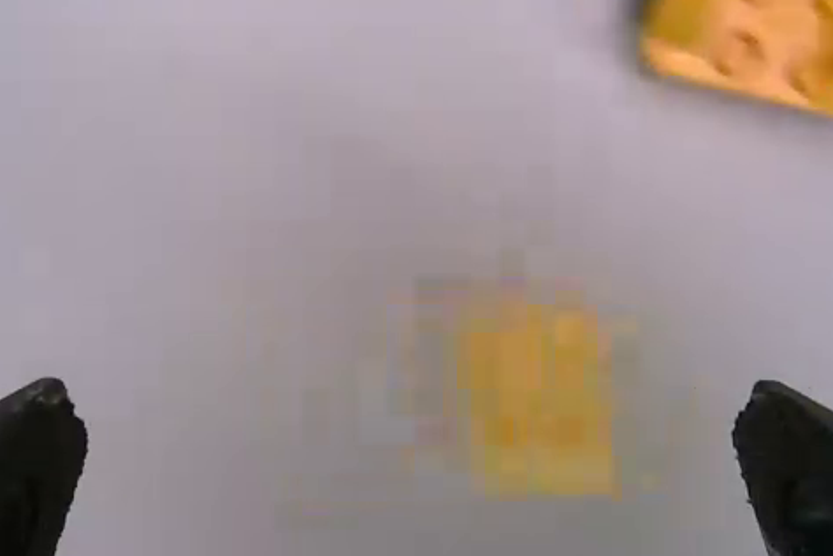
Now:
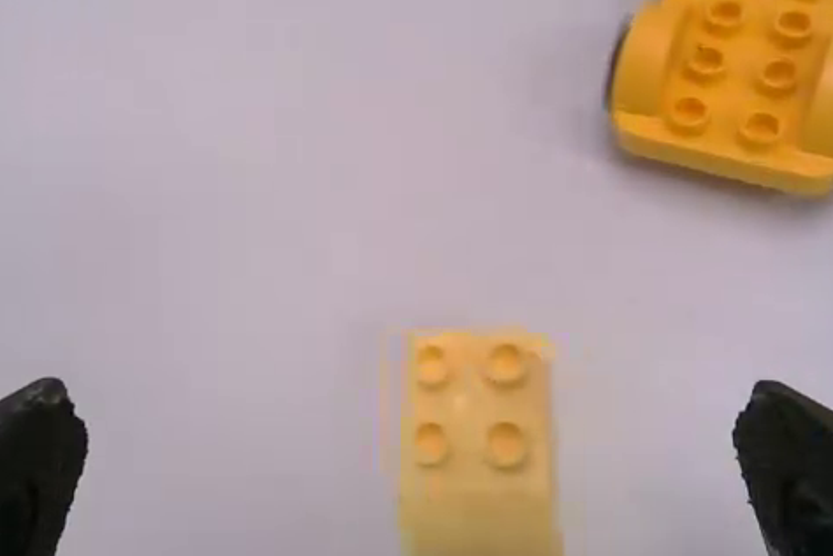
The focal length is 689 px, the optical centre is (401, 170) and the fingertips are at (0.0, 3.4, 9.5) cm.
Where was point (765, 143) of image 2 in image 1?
[825, 84]
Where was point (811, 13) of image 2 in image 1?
out of view
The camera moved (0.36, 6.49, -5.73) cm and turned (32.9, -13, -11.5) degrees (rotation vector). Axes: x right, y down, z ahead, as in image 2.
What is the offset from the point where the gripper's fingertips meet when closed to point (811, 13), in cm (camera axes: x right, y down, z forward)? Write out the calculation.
In image 1: out of view, so can't triangulate
Depth by eye ≈ 16.4 cm
Right of the camera ≈ 9.9 cm
Down from the camera ≈ -3.8 cm
Offset = (right, down, depth) − fingertips = (9.9, -3.8, 16.4) − (0.0, 3.4, 9.5) = (9.9, -7.2, 6.9) cm
Between the fingers? no
